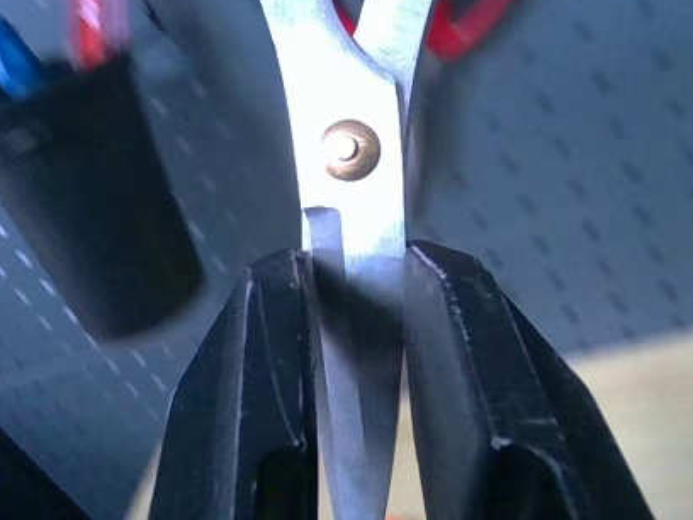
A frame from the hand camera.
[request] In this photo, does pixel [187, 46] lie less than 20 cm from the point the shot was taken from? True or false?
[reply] false
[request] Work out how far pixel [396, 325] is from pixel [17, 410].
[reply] 51.3 cm
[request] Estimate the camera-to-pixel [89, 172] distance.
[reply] 26.0 cm
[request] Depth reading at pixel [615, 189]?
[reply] 32.6 cm
